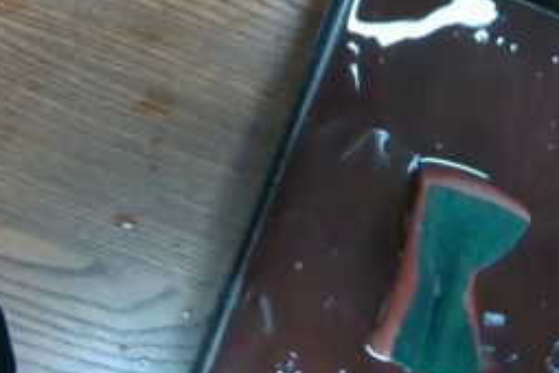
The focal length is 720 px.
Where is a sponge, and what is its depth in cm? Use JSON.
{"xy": [470, 222], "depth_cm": 32.7}
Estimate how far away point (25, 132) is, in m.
0.335
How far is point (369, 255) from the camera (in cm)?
35.0
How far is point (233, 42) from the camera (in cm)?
33.7
